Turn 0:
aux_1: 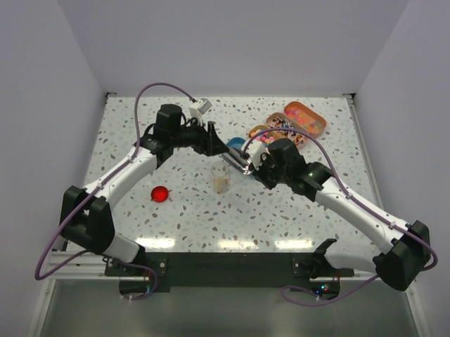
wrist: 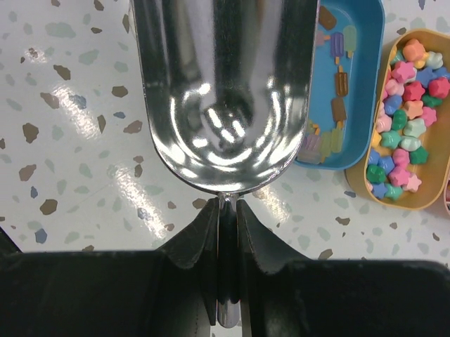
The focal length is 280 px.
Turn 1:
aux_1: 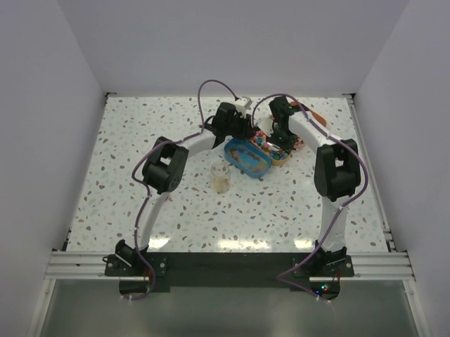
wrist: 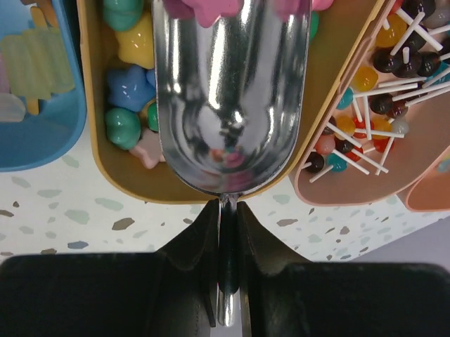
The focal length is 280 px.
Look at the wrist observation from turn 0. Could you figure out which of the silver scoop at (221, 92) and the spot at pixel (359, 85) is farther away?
The spot at pixel (359, 85)

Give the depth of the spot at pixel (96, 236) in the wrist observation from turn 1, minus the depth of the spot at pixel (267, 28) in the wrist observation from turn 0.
128mm

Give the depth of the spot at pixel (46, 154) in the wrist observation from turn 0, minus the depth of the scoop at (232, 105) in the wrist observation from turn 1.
161mm

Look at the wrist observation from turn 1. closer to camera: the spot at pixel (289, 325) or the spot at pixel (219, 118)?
The spot at pixel (289, 325)

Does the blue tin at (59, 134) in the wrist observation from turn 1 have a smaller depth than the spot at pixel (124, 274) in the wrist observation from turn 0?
Nope

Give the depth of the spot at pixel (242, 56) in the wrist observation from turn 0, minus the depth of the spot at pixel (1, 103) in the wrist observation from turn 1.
-21mm

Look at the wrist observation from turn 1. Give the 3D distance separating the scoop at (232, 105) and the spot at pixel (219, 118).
Roughly 8mm

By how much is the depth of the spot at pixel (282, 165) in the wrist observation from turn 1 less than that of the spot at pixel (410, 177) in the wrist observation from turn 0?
200mm

